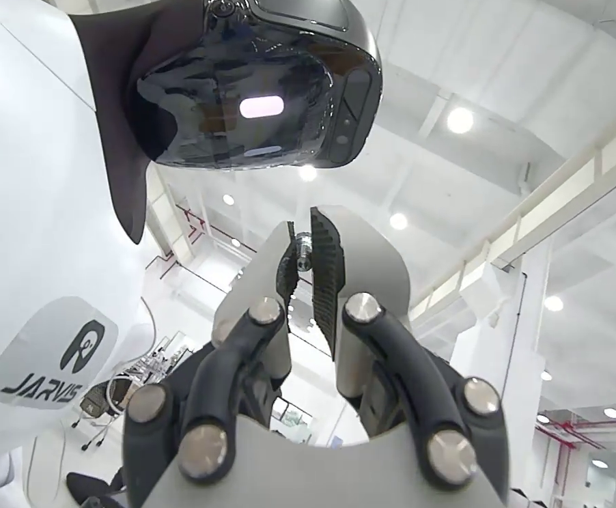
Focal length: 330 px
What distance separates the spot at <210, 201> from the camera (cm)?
749 cm
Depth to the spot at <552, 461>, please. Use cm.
670 cm
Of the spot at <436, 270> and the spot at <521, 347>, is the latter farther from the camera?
nope
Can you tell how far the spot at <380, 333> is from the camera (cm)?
8 cm
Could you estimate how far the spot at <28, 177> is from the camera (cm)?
16 cm
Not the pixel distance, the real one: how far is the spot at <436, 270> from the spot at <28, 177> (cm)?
612 cm
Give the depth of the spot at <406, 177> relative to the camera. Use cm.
451 cm
